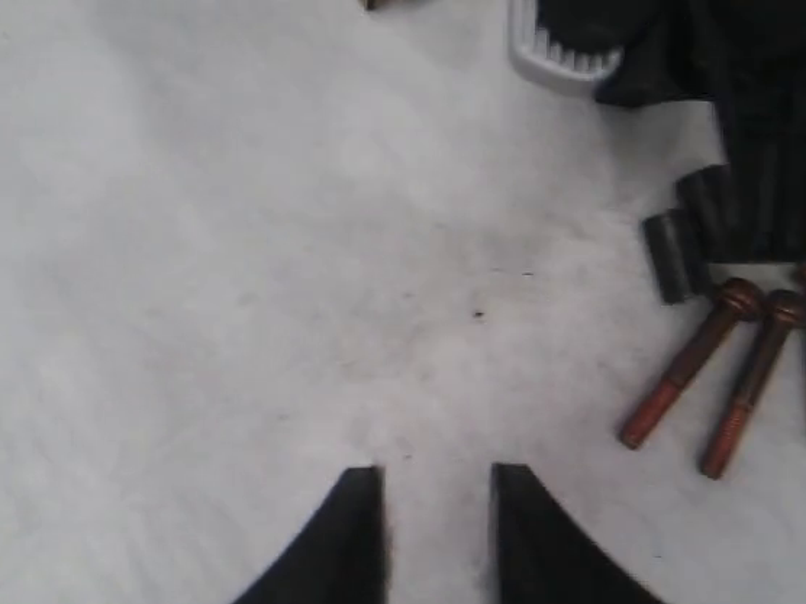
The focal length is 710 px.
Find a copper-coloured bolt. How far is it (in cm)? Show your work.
Location: (740, 297)
Edges: (619, 433), (754, 284)
Span in the image = sqrt((754 - 619)^2 + (433 - 284)^2) = 201 px
Actual span: about 7.2 cm
Depth = focal length * actual span / span in the image = 710 * 7.2 / 201 = 25.4 cm
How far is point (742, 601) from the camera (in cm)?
25.5
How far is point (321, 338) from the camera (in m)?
0.245
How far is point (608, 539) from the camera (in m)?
0.251
